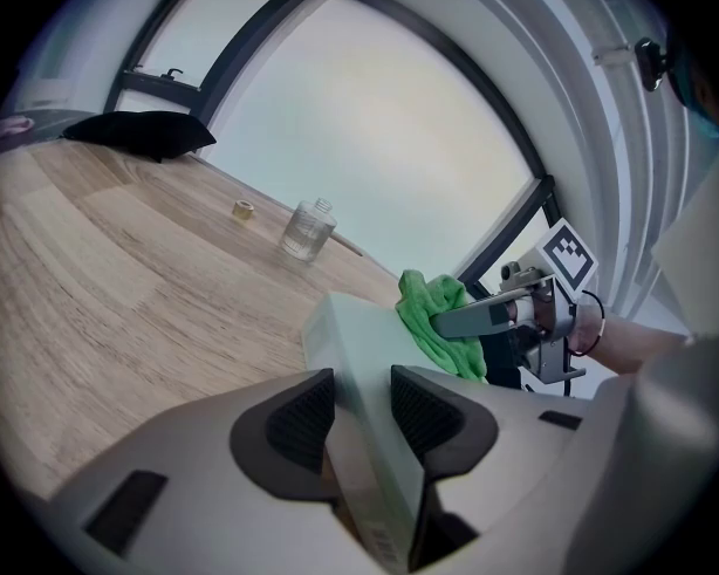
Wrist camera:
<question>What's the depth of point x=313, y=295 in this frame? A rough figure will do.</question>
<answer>22 cm.</answer>
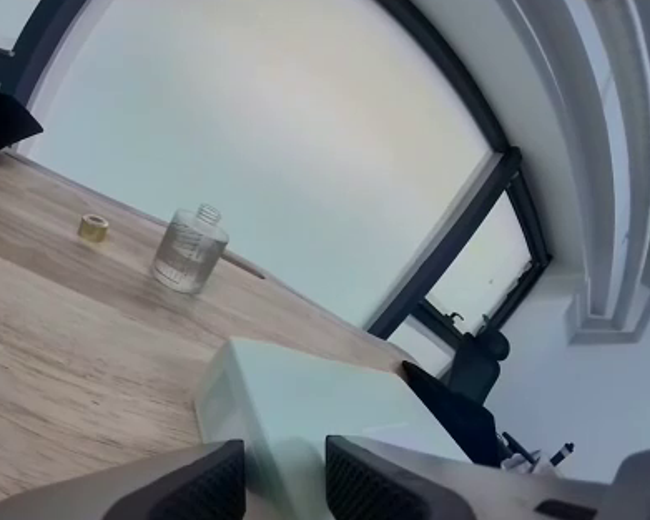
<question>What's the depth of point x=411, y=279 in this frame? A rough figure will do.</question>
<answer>113 cm.</answer>
